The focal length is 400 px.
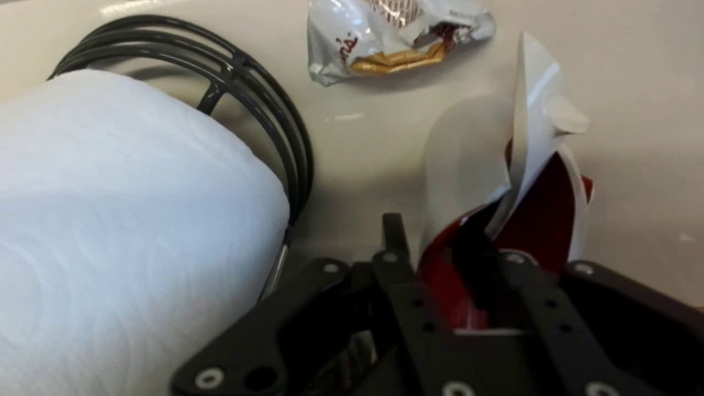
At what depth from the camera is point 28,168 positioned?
12.7cm

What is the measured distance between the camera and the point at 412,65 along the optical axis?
0.189 meters

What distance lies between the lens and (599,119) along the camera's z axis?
0.229 meters

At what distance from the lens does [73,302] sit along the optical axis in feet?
0.356

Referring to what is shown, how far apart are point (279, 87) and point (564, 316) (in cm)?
19.3

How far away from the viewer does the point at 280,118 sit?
0.751 ft

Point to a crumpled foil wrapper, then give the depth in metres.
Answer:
[395, 41], 0.191 metres

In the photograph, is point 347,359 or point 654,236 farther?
point 347,359

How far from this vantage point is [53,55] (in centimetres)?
23.9

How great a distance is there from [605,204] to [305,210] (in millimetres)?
200

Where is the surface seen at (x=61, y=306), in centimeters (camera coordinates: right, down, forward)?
(-7.7, 2.8, 10.6)

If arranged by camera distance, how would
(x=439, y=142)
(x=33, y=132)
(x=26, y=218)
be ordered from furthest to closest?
(x=439, y=142), (x=33, y=132), (x=26, y=218)

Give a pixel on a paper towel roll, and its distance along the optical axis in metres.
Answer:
(127, 230), 0.131 metres

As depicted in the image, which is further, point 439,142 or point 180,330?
point 439,142

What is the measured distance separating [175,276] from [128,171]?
44 millimetres

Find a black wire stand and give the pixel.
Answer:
(275, 115)

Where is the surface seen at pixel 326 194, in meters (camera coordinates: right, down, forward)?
(-0.020, -0.004, 0.279)

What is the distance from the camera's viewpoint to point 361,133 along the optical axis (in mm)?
249

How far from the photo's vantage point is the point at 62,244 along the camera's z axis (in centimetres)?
11.5

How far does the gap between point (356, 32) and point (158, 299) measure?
0.132 meters
